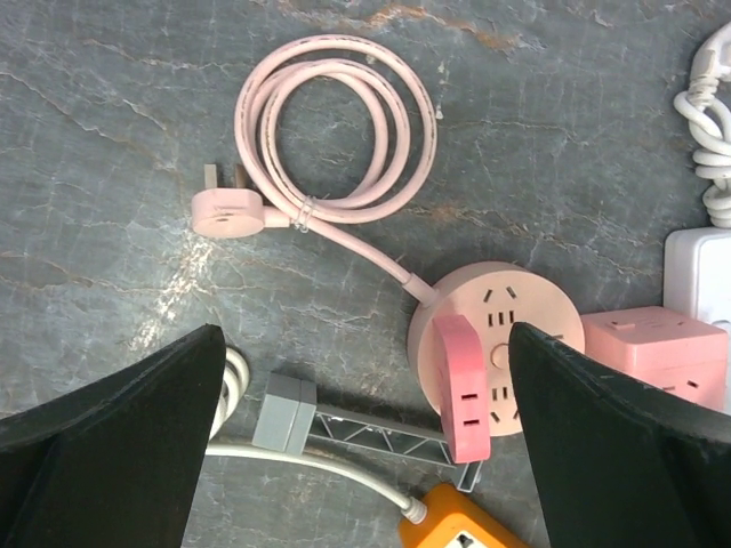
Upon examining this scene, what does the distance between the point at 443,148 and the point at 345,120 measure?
0.058 metres

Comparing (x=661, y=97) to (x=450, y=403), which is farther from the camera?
(x=661, y=97)

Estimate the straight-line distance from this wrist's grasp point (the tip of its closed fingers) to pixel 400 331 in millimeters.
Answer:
155

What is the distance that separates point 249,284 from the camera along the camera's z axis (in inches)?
11.27

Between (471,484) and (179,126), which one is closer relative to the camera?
(179,126)

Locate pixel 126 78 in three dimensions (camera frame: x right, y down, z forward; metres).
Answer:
(-0.126, -0.103, 0.259)

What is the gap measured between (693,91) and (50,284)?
381 millimetres

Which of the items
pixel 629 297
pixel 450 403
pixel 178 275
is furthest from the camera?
pixel 629 297

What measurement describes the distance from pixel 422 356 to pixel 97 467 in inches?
8.15

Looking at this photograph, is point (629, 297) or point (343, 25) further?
point (629, 297)

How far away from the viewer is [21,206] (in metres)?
0.265

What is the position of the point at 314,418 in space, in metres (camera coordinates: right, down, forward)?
(-0.030, 0.085, 0.291)

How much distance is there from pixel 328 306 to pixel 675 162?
9.12 inches

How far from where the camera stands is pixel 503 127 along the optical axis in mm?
286

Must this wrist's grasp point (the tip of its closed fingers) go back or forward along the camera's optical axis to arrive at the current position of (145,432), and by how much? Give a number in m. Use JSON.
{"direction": "back", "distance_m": 0.052}

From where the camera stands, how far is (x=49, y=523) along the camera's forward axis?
0.068m

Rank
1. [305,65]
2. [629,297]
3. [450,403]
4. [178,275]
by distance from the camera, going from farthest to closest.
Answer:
1. [629,297]
2. [178,275]
3. [305,65]
4. [450,403]

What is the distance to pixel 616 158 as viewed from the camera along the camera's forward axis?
0.297 metres

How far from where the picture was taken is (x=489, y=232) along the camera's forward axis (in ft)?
0.973

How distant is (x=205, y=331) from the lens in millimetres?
137

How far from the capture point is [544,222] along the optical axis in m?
0.299

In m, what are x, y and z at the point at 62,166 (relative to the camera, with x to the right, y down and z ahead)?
(-0.162, -0.058, 0.264)

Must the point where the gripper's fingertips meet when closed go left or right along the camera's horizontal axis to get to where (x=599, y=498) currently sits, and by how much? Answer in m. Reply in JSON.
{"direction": "right", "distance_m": 0.044}

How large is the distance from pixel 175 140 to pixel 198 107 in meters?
0.022

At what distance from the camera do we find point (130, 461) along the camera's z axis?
0.298 feet

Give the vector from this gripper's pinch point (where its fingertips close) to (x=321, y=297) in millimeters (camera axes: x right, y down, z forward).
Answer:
(-26, -5, 143)

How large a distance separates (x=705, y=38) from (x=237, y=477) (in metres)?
0.390
